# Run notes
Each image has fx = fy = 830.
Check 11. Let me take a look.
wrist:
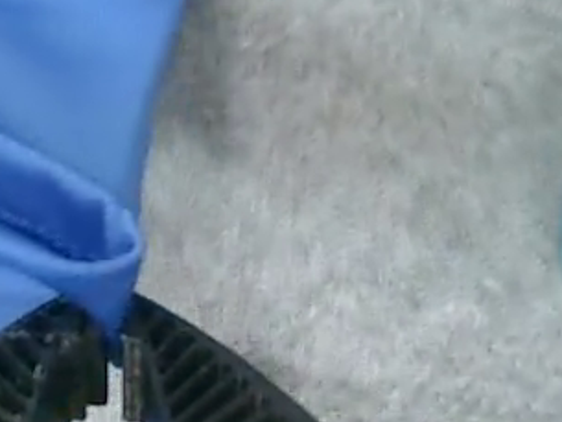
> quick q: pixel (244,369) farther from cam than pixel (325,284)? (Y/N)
N
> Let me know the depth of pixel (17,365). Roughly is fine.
11 centimeters
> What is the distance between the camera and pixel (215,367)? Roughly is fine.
11 centimeters
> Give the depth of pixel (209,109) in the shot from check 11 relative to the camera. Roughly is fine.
17 centimeters
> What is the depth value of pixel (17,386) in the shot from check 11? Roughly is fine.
11 centimeters
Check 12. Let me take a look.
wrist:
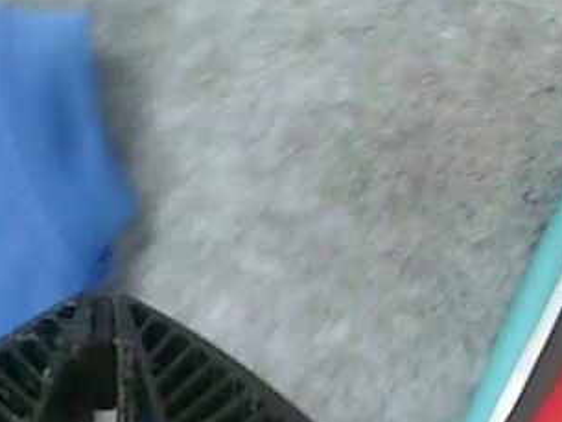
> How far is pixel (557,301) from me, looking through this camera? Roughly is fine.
18 centimeters
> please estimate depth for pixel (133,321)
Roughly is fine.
13 centimeters
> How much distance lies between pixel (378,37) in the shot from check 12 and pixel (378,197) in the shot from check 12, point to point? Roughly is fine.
4 centimeters
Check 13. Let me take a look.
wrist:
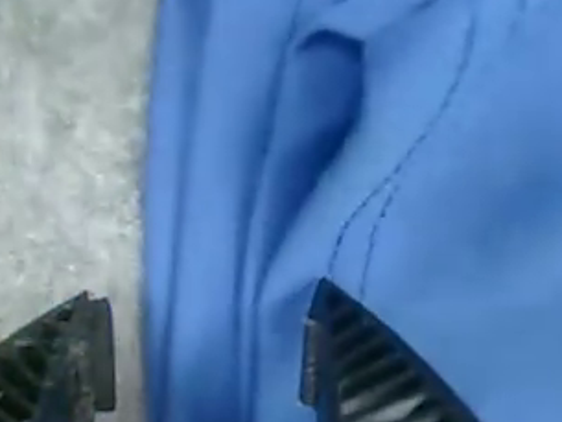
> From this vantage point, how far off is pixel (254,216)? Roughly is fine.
12 centimeters
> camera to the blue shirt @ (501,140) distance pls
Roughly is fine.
12 centimeters
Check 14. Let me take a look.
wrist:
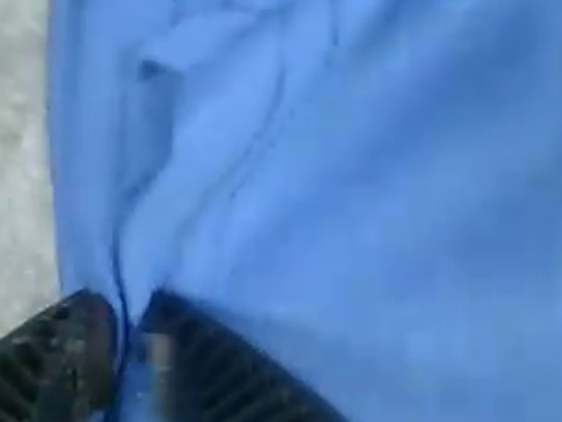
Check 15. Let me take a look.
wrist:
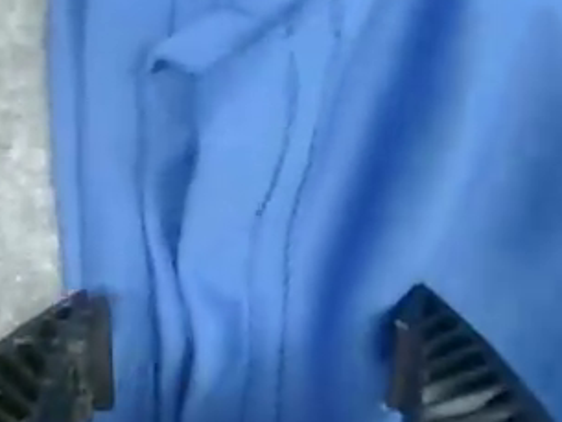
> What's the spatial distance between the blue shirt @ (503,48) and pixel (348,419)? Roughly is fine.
6 centimeters
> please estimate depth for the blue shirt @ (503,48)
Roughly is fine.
11 centimeters
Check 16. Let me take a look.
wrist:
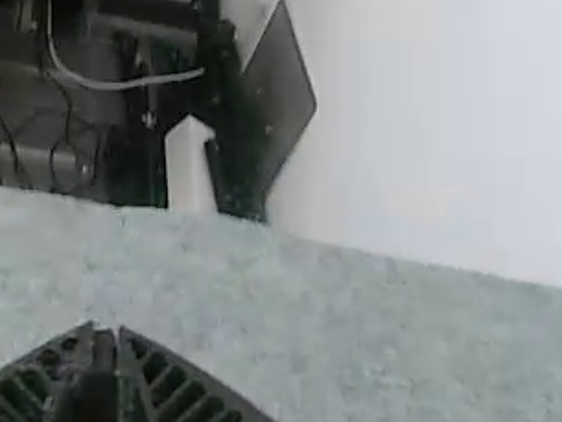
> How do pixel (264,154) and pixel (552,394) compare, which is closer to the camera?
pixel (552,394)
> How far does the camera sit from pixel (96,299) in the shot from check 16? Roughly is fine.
46 centimeters
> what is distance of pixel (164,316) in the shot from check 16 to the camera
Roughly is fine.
47 centimeters
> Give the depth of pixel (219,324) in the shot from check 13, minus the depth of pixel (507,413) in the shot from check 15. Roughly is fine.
3 centimeters
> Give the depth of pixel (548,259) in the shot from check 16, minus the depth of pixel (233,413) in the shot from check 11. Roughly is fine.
61 centimeters
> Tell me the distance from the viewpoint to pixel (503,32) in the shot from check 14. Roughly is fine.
11 centimeters
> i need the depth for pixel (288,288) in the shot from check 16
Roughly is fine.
51 centimeters
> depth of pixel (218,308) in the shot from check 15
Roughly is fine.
13 centimeters
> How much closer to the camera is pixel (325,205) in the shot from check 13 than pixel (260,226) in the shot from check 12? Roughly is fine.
8 centimeters
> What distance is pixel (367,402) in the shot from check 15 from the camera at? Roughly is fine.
13 centimeters
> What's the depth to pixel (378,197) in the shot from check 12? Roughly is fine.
20 centimeters
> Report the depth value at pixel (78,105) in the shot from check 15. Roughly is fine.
11 centimeters
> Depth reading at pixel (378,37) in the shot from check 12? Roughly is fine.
19 centimeters
